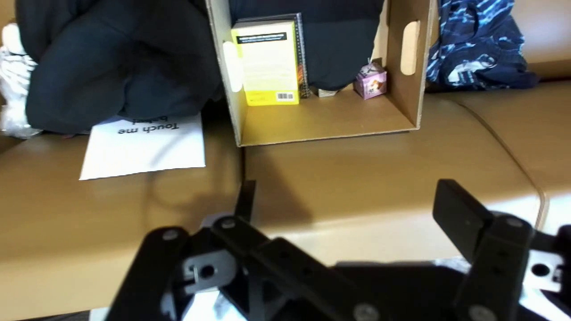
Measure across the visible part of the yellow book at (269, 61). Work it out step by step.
Actual size ≈ 20.9 cm
Opposite edges: (265, 18), (273, 104)
Size in the image = sqrt((273 - 265)^2 + (104 - 18)^2) = 86 px
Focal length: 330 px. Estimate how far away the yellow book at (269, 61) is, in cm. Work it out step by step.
Distance = focal length * actual size / size in the image = 330 * 20.9 / 86 = 80.2 cm
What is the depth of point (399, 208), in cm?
62.5
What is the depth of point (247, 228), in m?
0.114
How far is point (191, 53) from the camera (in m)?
0.689
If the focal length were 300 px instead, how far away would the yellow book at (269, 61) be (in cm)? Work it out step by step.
Distance = focal length * actual size / size in the image = 300 * 20.9 / 86 = 72.9 cm
